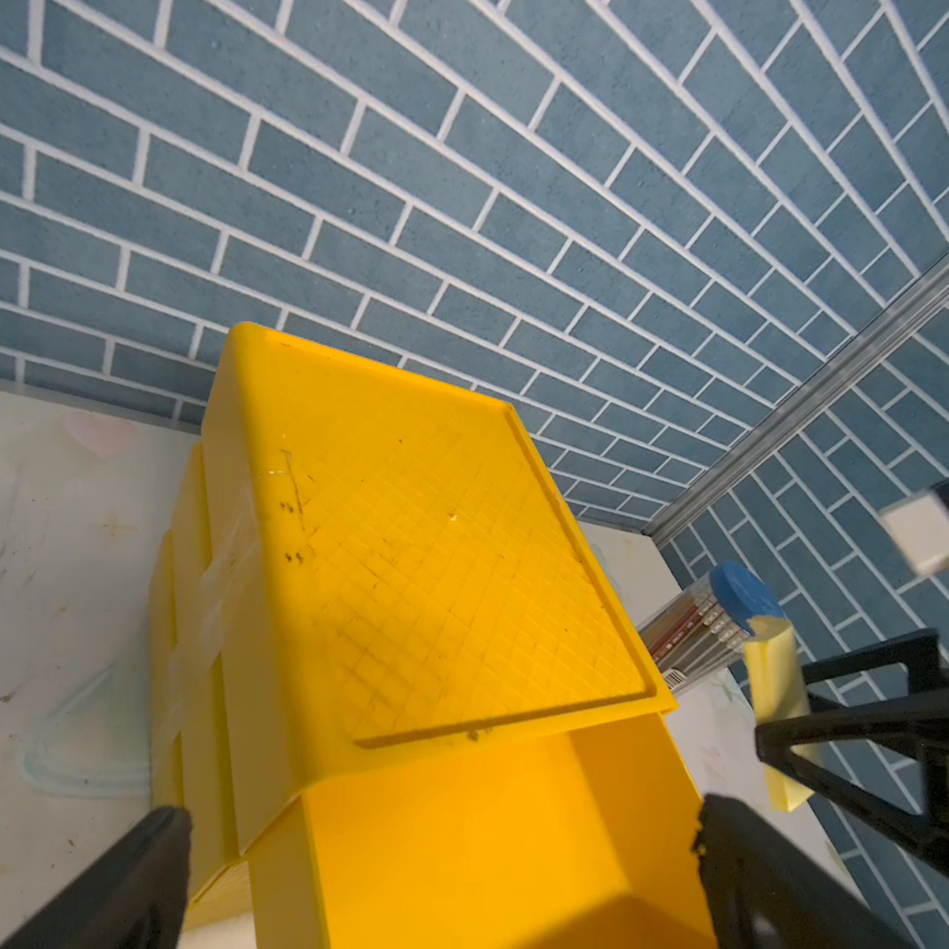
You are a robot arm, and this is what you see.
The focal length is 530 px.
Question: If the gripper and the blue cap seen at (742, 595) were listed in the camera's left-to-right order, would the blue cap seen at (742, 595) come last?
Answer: Yes

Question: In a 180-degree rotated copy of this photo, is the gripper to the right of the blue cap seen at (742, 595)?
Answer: Yes

